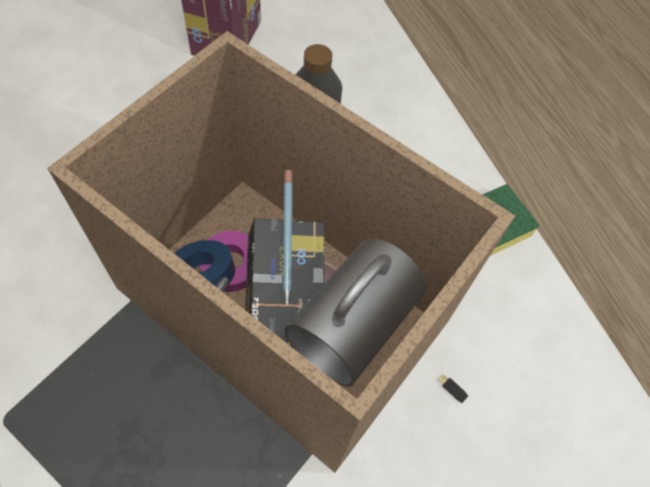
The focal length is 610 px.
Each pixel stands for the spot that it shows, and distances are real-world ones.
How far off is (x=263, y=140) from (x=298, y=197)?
7.6 centimetres

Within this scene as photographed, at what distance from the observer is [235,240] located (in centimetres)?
66.7

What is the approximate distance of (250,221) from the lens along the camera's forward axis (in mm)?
702

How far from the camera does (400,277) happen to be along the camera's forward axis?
49.5cm

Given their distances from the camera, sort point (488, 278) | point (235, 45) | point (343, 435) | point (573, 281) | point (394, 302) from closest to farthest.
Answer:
point (343, 435)
point (394, 302)
point (235, 45)
point (488, 278)
point (573, 281)

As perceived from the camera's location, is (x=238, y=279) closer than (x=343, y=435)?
No

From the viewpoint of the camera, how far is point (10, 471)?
56.1cm

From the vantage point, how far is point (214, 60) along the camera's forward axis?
0.539m

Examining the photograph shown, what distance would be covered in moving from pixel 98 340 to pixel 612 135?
145.9 centimetres

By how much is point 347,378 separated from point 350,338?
0.052 metres

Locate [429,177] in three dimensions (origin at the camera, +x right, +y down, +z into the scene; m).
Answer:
(0.084, -0.053, 0.487)

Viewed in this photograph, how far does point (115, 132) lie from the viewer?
19.25 inches

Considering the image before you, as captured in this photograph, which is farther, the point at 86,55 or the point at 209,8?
the point at 86,55

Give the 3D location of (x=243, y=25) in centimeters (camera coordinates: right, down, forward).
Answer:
(-10.7, -28.7, 79.8)

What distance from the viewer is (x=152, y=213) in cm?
60.6

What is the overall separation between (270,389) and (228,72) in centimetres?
29.2

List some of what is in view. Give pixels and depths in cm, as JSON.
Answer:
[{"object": "plug", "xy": [453, 389], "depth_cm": 61.7}, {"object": "box", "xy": [271, 271], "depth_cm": 53.5}, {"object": "mug", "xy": [364, 316], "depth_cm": 47.3}, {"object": "pen", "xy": [288, 234], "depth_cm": 53.9}]

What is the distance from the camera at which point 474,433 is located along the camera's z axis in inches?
23.73
